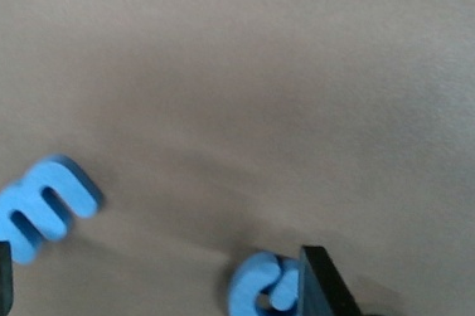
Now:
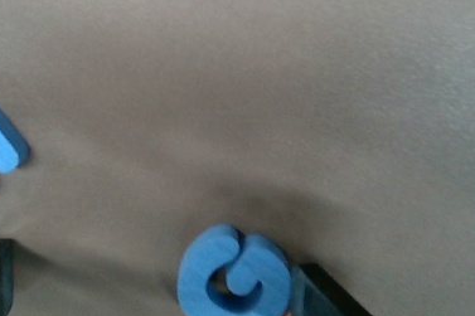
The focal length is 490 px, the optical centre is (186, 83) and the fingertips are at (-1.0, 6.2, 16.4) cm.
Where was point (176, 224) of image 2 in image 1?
[225, 252]
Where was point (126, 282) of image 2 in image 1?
[185, 305]
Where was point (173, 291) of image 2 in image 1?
[226, 311]
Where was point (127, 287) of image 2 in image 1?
[186, 310]
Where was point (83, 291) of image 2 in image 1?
out of view
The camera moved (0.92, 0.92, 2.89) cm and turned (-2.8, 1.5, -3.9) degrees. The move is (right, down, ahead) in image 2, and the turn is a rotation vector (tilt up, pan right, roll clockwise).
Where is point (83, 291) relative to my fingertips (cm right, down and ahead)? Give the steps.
Match in image 1: out of view, so can't triangulate
Estimated depth ≈ 14.7 cm
Right of the camera = (x − centre x) × depth ÷ focal length = (83 − 186) × 14.7 ÷ 490 = -3.1 cm
Down from the camera = (y − centre y) × depth ÷ focal length = (291 − 83) × 14.7 ÷ 490 = 6.2 cm
From the fingertips = (right, down, depth) − fingertips = (-3.1, 6.2, 14.7) − (-1.0, 6.2, 16.4) = (-2.1, 0.0, -1.7) cm
Between the fingers? maybe
